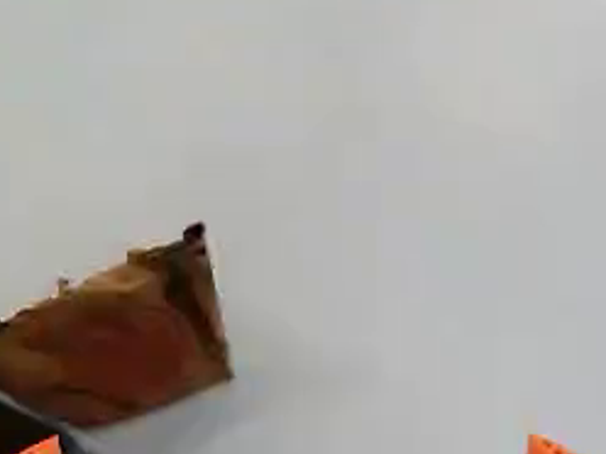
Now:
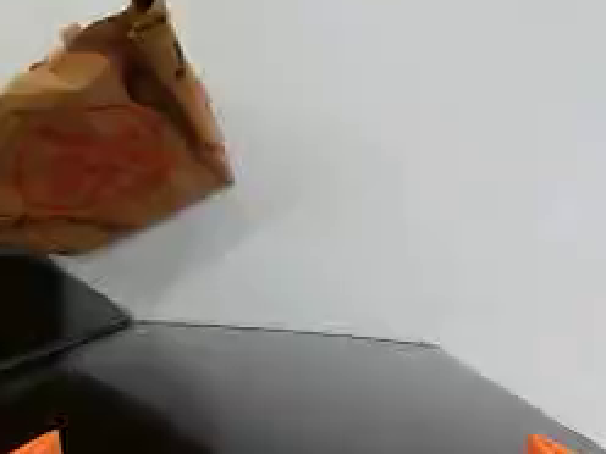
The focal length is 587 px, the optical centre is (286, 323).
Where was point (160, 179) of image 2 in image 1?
[175, 368]
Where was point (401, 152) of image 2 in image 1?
[372, 367]
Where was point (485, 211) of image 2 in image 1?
[440, 419]
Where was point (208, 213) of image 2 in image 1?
[207, 403]
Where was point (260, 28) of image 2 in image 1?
[265, 267]
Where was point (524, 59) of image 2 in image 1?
[467, 305]
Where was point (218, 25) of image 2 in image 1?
[234, 262]
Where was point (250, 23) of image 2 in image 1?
[258, 263]
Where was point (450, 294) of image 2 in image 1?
out of view
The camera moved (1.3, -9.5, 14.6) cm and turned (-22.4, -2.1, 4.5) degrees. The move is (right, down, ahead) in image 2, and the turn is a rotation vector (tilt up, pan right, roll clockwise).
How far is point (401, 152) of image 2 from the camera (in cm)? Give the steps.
Same point in image 1: (372, 367)
Lens distortion: small
Corrected for the turn = (372, 367) rotated by (22.4, 2.1, -4.5) degrees = (393, 122)
Shift in y = 122 - 152 = -30 px
Pixels from centre = 122 - 323 = -201 px
Depth = (focal length * move down - pixels from centre * move ahead) / shift = (587 * (-9.5) - (-201) * 14.6) / (-30) = (-5576.5 - (-2934.6)) / (-30) = -2641.9 / (-30) = 88.1 cm
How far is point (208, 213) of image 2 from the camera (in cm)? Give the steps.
Same point in image 1: (207, 403)
Lens distortion: small
Corrected for the turn = (207, 403) rotated by (22.4, 2.1, -4.5) degrees = (225, 175)
Shift in y = 175 - 213 = -38 px
Pixels from centre = 175 - 323 = -148 px
Depth = (focal length * move down - pixels from centre * move ahead) / shift = (587 * (-9.5) - (-148) * 14.6) / (-38) = (-5576.5 - (-2160.8)) / (-38) = -3415.7 / (-38) = 89.9 cm
